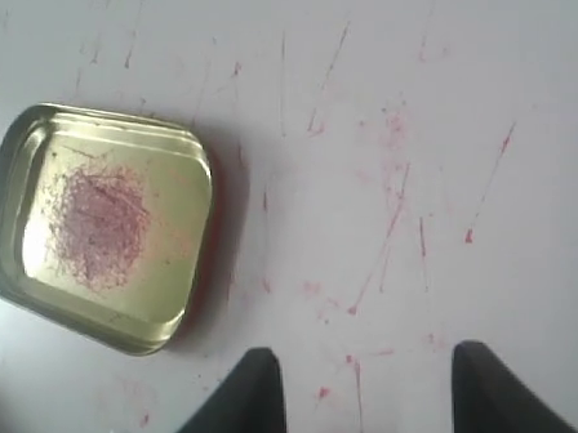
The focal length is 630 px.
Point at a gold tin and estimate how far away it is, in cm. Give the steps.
Position in the image: (99, 210)
Edge pixels: (66, 326), (125, 115)
Apparent size = √((125 − 66)² + (326 − 115)²) = 219 px
Physical size ≈ 8.6 cm
Depth = focal length × physical size / apparent size = 630 × 8.6 / 219 = 24.7 cm
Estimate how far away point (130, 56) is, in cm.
26.3
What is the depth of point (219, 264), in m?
0.222
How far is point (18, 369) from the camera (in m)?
0.269
